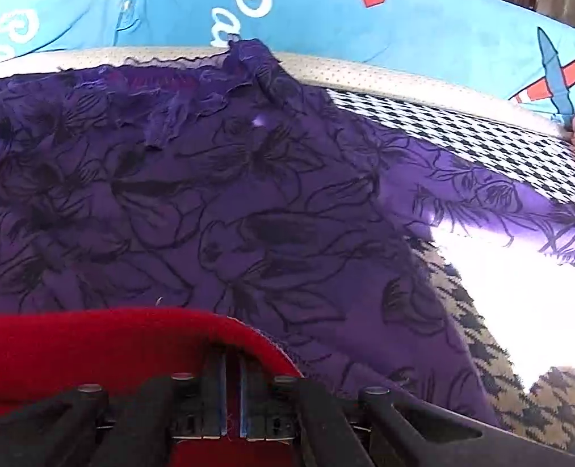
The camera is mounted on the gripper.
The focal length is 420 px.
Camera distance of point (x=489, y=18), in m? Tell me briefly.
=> From the lens, point (x=489, y=18) is about 0.485 m away.
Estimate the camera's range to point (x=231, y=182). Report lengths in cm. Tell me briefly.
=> The range from the camera to point (x=231, y=182) is 25.6 cm.
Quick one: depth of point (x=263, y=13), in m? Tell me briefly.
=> Point (x=263, y=13) sits 0.478 m from the camera.
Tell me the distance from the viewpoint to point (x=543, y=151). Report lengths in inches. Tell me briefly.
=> The range from the camera to point (x=543, y=151) is 17.4 in.
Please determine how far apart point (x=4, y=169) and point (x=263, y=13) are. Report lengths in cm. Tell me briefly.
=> The estimated distance from point (x=263, y=13) to point (x=4, y=169) is 35.7 cm.
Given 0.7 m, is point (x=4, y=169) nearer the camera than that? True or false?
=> True.
